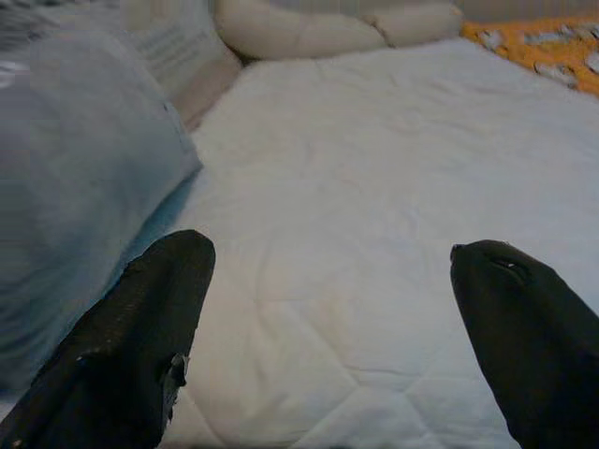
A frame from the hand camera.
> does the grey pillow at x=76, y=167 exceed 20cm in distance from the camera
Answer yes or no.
Yes
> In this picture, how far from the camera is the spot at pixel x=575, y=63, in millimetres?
I'd estimate 821mm.
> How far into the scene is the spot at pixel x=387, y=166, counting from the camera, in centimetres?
I'd estimate 56.6cm.
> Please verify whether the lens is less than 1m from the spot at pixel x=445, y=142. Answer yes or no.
Yes
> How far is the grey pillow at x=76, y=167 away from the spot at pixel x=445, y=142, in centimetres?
About 51.3cm apart.
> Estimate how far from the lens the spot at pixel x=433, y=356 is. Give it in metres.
Its depth is about 0.316m.
